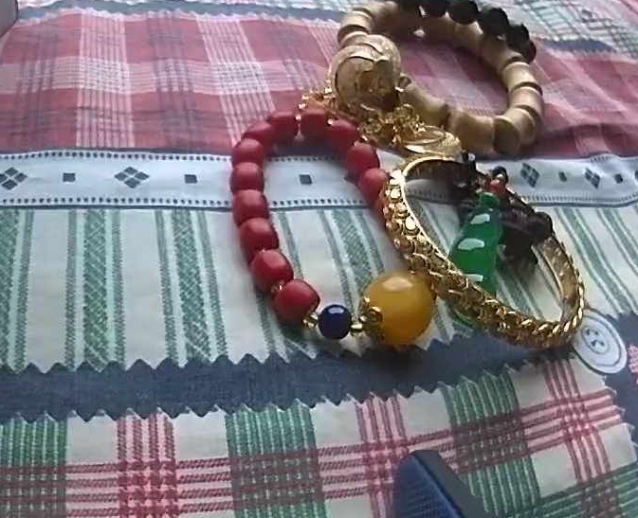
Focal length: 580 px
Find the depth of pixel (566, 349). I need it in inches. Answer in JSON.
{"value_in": 5.7}
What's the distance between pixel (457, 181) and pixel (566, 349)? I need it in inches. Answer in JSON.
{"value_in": 2.3}
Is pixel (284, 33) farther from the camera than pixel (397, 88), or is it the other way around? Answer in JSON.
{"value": "pixel (284, 33)"}
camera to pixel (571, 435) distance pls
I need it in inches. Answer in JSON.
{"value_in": 5.0}
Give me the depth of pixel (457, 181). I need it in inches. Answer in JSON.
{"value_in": 6.8}
